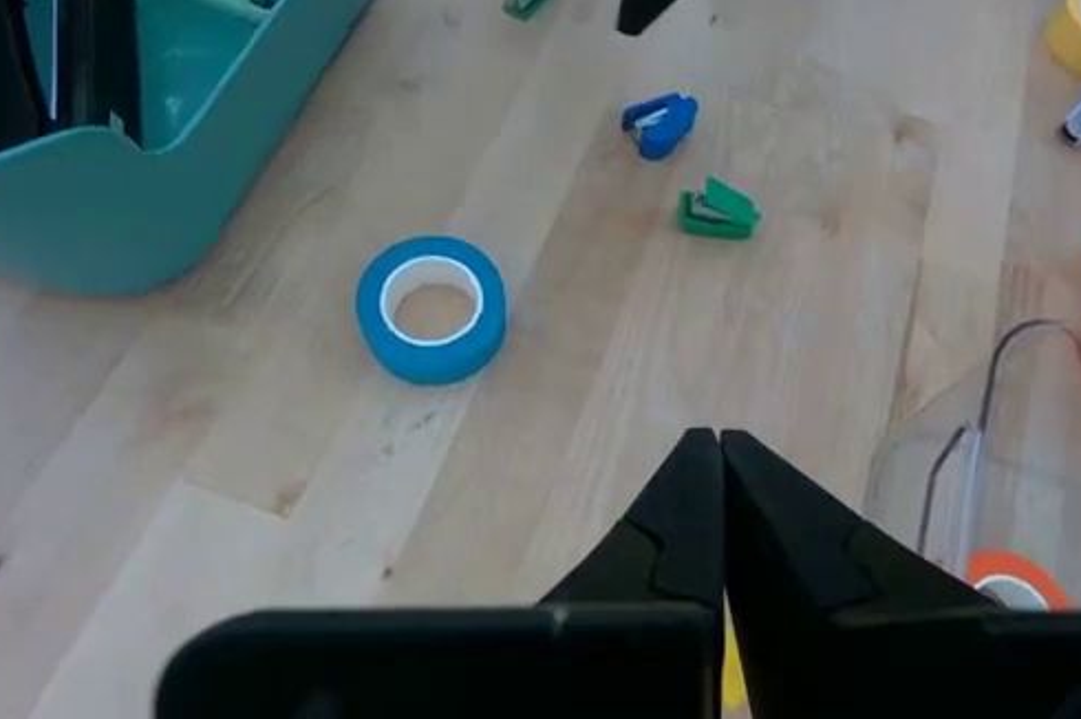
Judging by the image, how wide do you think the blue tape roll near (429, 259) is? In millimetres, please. Somewhere near 61 millimetres.
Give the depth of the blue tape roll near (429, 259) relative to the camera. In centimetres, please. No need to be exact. Close to 31 centimetres.
